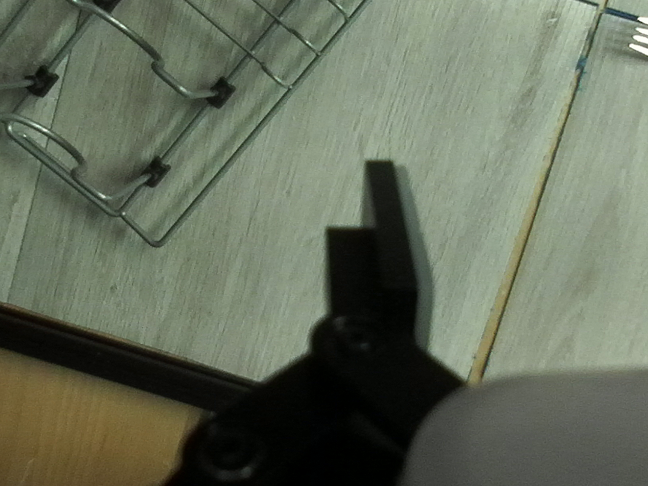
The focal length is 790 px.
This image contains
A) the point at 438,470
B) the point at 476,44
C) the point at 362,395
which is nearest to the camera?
the point at 438,470

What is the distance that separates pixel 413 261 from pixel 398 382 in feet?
0.07

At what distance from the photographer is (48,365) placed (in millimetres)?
531

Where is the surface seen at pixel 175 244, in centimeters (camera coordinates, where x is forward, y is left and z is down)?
(51.4, 9.7, 0.1)

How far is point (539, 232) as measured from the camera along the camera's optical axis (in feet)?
1.67

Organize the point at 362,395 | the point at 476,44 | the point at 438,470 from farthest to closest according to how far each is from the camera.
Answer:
the point at 476,44
the point at 362,395
the point at 438,470

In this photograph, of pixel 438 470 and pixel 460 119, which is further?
pixel 460 119

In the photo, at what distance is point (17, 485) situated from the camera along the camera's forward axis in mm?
550

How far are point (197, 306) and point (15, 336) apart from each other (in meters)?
0.12

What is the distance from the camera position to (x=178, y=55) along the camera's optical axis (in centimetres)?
48.9

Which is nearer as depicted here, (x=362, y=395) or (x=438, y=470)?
(x=438, y=470)

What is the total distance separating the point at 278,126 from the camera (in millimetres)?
498

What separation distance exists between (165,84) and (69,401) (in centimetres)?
22.5

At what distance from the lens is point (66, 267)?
51.8 cm

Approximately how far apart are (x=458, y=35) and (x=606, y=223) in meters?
0.15

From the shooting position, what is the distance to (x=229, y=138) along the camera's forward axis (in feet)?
1.64

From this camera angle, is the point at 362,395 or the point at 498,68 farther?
the point at 498,68

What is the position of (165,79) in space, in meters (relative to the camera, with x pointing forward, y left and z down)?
(0.489, 0.100, -0.103)

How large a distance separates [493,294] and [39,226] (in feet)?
0.98

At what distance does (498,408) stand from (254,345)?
455 millimetres

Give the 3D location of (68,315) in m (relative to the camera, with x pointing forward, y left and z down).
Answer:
(0.525, 0.170, 0.048)

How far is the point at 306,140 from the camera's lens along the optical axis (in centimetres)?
49.9

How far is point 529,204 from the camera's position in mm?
505
